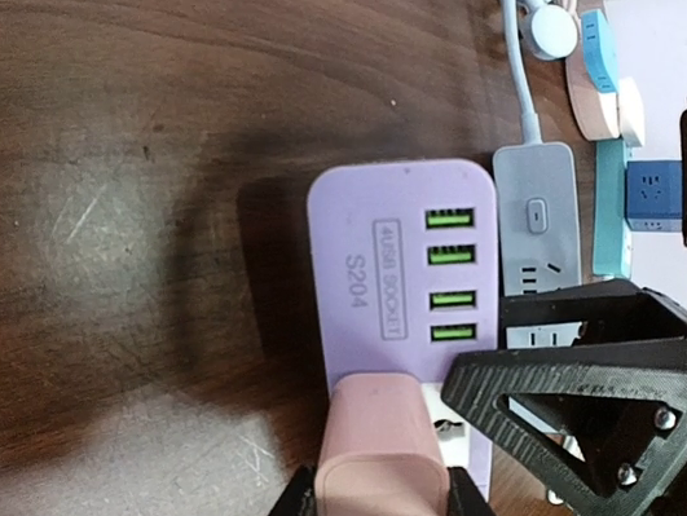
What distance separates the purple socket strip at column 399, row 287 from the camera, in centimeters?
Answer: About 11.3 centimeters.
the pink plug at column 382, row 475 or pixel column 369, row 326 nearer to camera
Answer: The pink plug at column 382, row 475.
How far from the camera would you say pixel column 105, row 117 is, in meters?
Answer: About 0.101 meters.
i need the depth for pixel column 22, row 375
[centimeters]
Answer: About 8.8 centimeters.
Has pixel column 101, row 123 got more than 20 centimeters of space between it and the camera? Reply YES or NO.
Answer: NO.
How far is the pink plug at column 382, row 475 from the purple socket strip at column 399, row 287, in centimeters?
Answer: About 5.1 centimeters.
